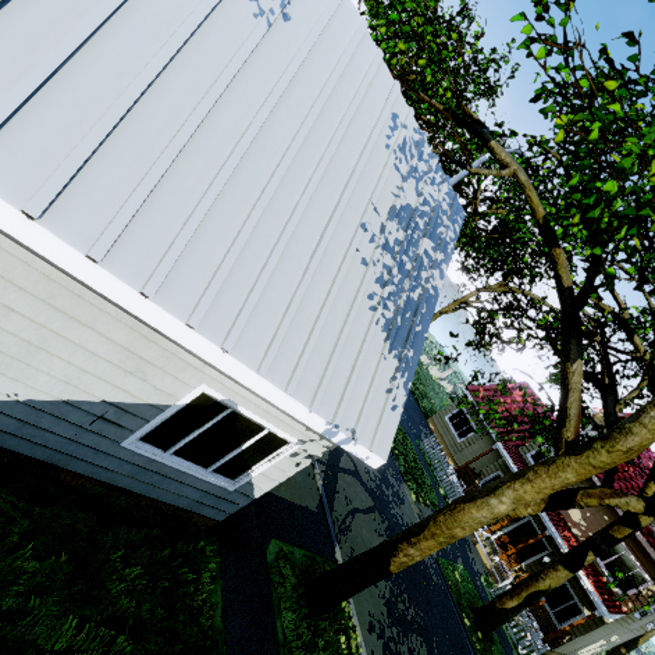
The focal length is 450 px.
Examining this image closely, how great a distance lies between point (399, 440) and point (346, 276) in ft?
55.6

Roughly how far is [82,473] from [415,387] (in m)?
28.0

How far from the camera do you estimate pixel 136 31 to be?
3.63 m

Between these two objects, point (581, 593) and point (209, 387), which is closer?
point (209, 387)

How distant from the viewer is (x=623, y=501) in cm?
725

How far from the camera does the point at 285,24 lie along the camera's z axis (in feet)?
15.8

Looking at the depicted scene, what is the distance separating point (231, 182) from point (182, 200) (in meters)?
0.60

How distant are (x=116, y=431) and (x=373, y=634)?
806 cm

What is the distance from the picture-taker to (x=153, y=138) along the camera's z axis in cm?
378

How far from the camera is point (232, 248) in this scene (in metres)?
4.37

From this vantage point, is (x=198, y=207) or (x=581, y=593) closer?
(x=198, y=207)

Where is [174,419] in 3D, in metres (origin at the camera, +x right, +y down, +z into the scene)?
(-1.91, 1.13, 5.65)

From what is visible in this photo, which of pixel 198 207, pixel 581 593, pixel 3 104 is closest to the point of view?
pixel 3 104

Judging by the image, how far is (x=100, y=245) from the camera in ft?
11.3

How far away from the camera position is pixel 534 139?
42.2 ft

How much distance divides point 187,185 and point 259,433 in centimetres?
356

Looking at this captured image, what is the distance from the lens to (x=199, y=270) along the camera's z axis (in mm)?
4161

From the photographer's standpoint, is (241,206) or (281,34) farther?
(281,34)

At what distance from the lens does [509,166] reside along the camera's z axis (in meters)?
8.82

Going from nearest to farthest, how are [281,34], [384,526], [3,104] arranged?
[3,104] < [281,34] < [384,526]

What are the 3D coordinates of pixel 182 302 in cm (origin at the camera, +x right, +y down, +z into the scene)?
(-131, -24, 405)

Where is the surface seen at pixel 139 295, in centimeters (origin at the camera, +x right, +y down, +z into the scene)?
(-158, -28, 377)

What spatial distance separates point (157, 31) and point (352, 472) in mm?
13118
